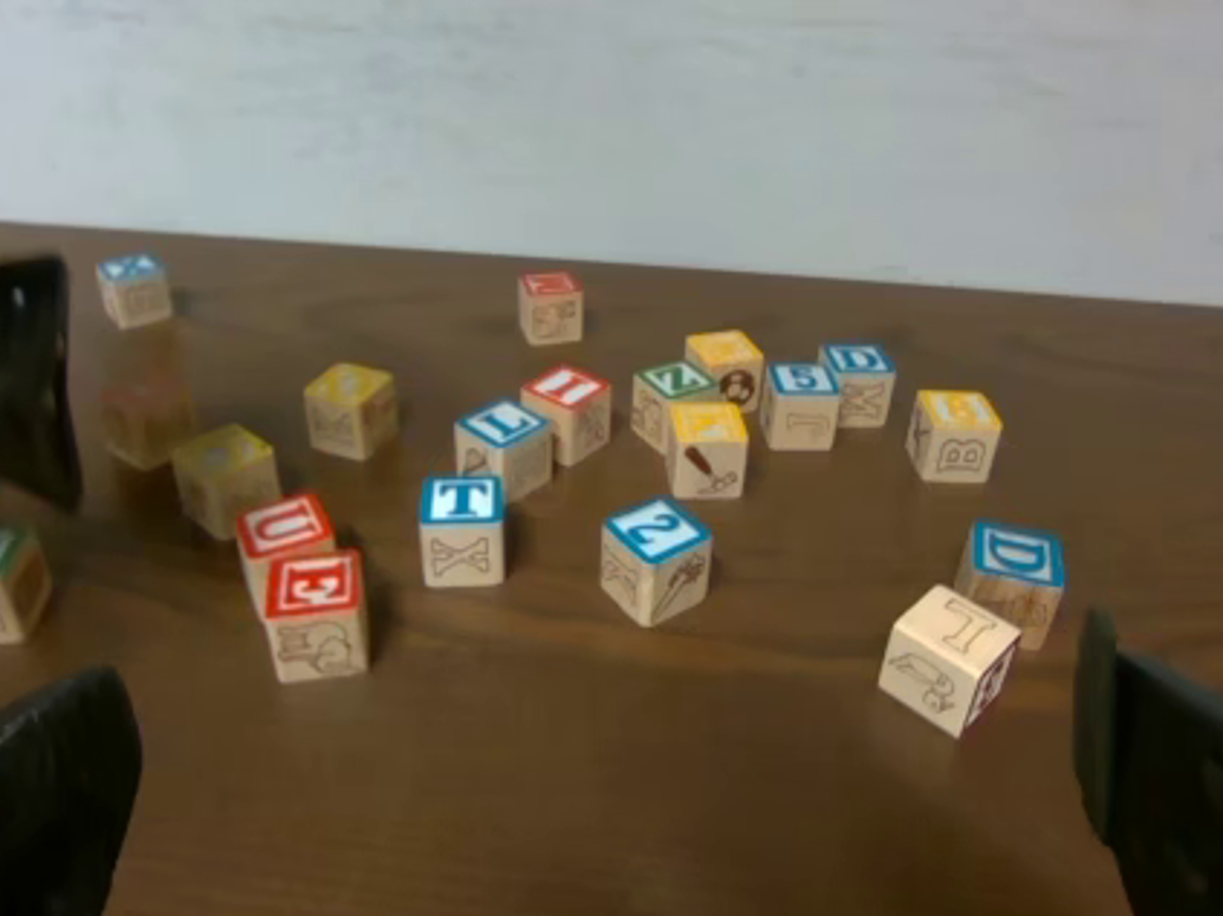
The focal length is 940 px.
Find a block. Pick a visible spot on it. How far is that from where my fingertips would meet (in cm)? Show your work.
Where the fingertips would meet: pixel (596, 753), depth ≈ 9.5 cm
Block: pixel (949, 640), depth ≈ 29.8 cm
Forward = object depth - fingertip depth = 29.8 - 9.5 = 20.3 cm
Right of the fingertips ≈ 11.2 cm
Down from the fingertips ≈ 3.9 cm
Distance = √(forward² + right² + down²) = √(20.3² + 11.2² + 3.9²) = 23.5 cm
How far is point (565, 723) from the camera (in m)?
0.302
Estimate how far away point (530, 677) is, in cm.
31.9
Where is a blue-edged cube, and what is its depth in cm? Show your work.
Pixel: (464, 501)
Opposite edges: (462, 478), (462, 585)
Size in pixels = 585 - 478 = 107 px
Physical size ≈ 4.0 cm
Distance = focal length × physical size / size in pixels = 940 × 4.0 / 107 = 35.1 cm
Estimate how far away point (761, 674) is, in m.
0.321
